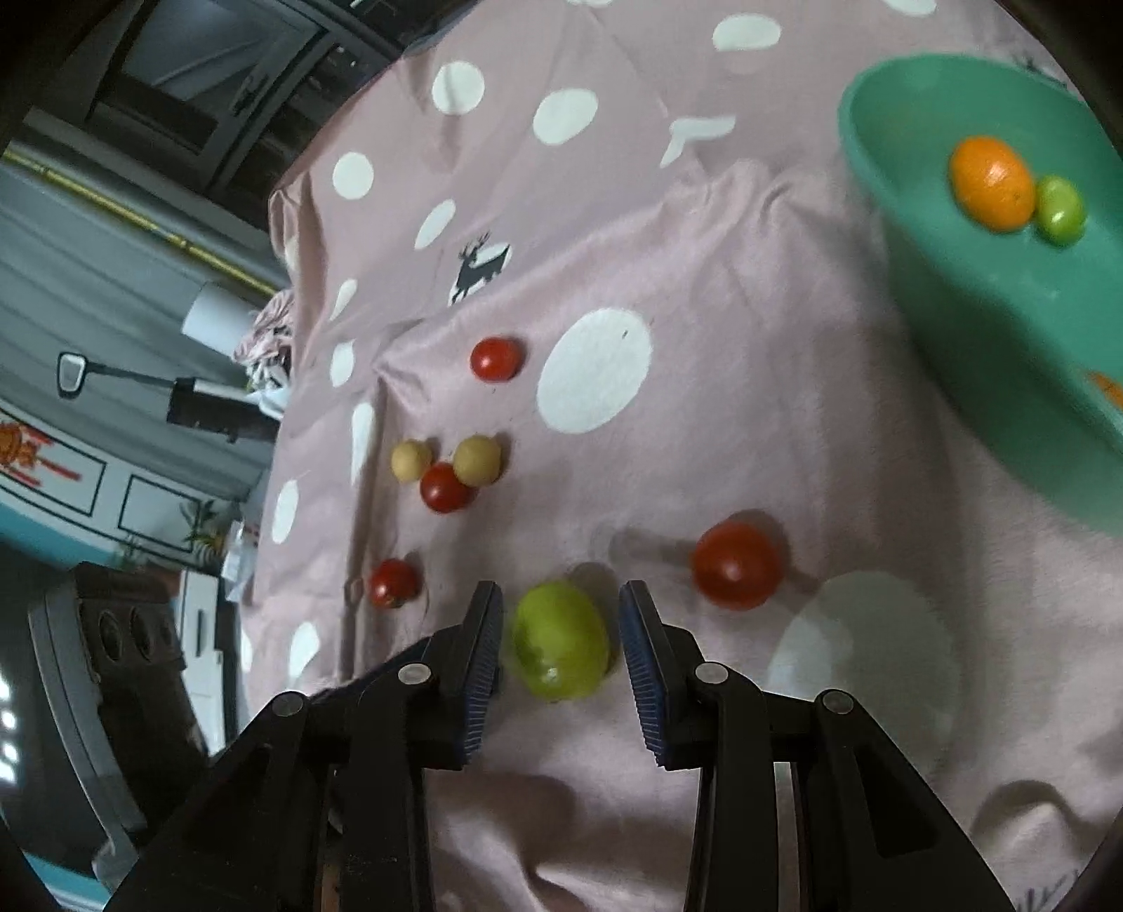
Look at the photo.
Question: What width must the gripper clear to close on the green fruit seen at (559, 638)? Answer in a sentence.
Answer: Width-wise, the green fruit seen at (559, 638) comes in at 3.3 cm.

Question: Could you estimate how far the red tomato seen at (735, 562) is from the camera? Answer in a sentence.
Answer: The distance between the lens and the red tomato seen at (735, 562) is 11.9 cm.

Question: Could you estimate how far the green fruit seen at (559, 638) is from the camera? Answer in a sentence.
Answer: Relative to the camera, the green fruit seen at (559, 638) sits at a depth of 13.6 cm.

